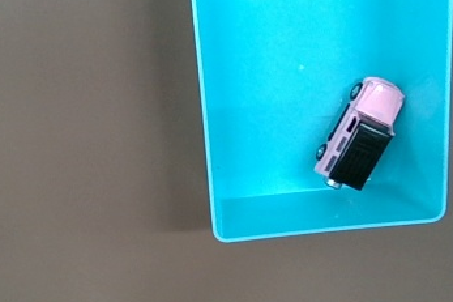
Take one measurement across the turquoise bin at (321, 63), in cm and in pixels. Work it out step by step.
Real size ≈ 23.1 cm
Edges: (200, 75), (450, 52)
Size in pixels = sqrt((450 - 200)^2 + (75 - 52)^2) = 251 px
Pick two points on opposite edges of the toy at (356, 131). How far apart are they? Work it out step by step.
Real size ≈ 5.3 cm
Edges: (337, 121), (385, 148)
Size in pixels = sqrt((385 - 337)^2 + (148 - 121)^2) = 55 px
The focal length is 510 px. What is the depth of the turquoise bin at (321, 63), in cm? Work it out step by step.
Distance = focal length * real size / size in pixels = 510 * 23.1 / 251 = 46.9 cm
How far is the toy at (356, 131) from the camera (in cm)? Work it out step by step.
Distance = focal length * real size / size in pixels = 510 * 5.3 / 55 = 49.1 cm
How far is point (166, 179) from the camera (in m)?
0.58
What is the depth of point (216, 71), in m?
0.54
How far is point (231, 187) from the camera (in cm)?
57.3
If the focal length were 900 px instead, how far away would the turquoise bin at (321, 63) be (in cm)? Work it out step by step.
Distance = focal length * real size / size in pixels = 900 * 23.1 / 251 = 82.8 cm
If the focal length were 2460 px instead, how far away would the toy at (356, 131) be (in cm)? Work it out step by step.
Distance = focal length * real size / size in pixels = 2460 * 5.3 / 55 = 237.1 cm
